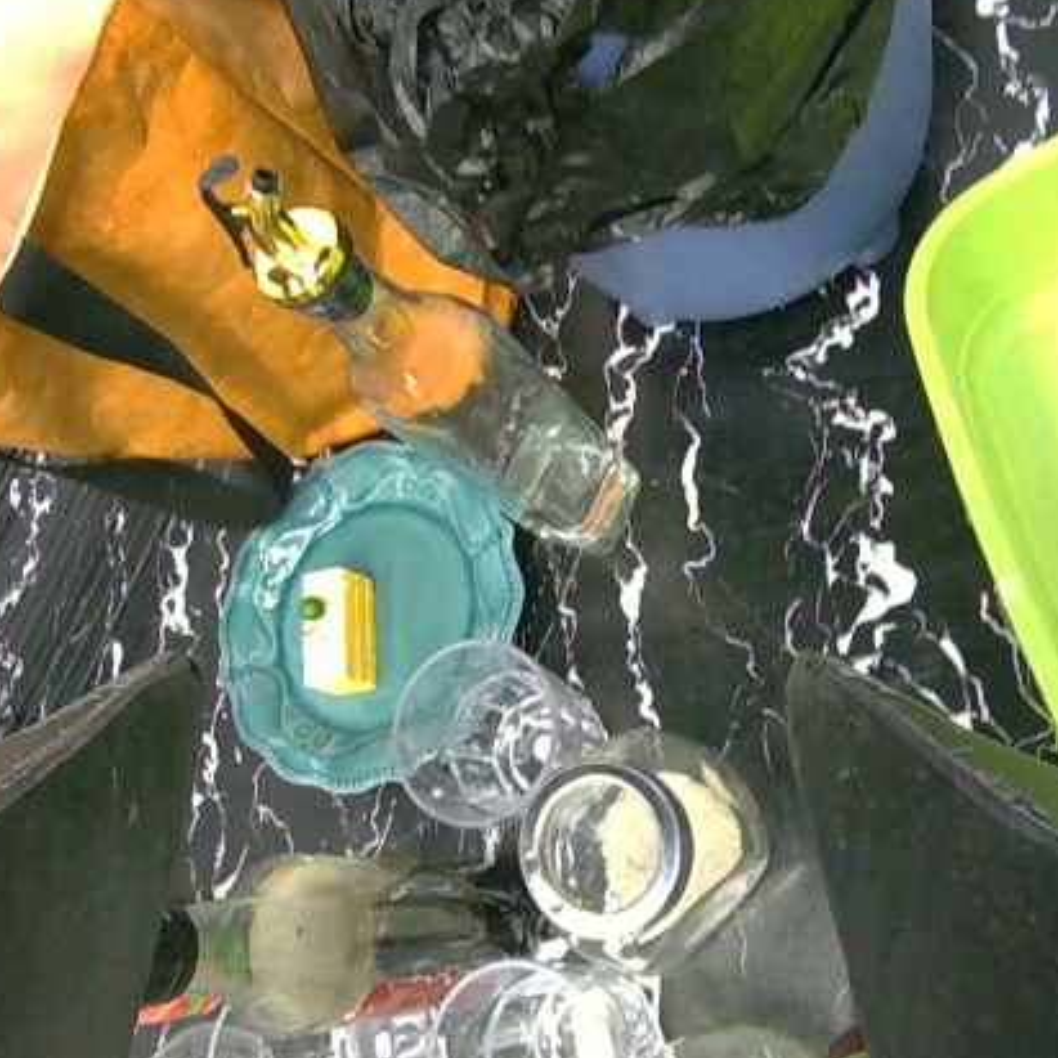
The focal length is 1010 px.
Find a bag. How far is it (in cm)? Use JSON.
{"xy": [742, 27], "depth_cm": 32.7}
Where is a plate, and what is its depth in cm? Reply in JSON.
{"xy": [382, 513], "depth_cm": 60.9}
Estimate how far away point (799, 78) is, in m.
0.355
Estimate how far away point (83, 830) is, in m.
0.106
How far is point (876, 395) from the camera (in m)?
0.505
